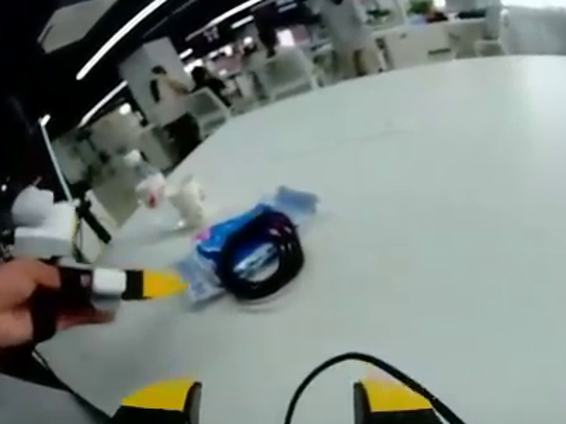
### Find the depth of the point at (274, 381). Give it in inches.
9.0in.

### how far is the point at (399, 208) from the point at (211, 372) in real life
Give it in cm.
28.8cm or so.

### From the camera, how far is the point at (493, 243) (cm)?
Depth: 24.7cm.

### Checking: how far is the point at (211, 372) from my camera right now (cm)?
Around 26.0cm.

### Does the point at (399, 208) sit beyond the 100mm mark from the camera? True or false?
true

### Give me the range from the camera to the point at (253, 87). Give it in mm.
I'd say 3585mm.

